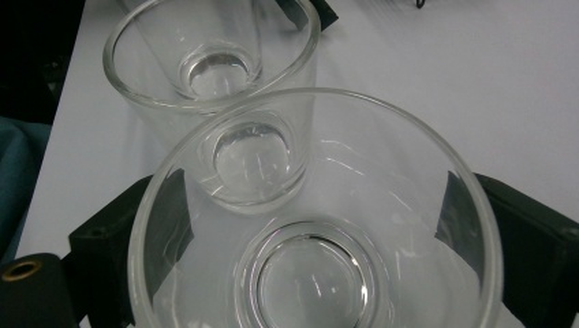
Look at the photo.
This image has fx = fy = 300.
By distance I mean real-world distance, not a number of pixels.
pixel <433, 299> to pixel <104, 267> straight line: 4.3 inches
pixel <97, 274> depth (from camera): 2.4 inches
nearer of pixel <466, 103> and pixel <433, 299>: pixel <433, 299>
pixel <115, 34> distance from viewpoint: 4.0 inches
farther from lens, pixel <86, 96> or pixel <104, 267>: pixel <86, 96>
sensor-to-pixel <131, 125> distance: 7.8 inches
estimated 3D distance, pixel <115, 34> to pixel <86, 96>: 5.7 inches
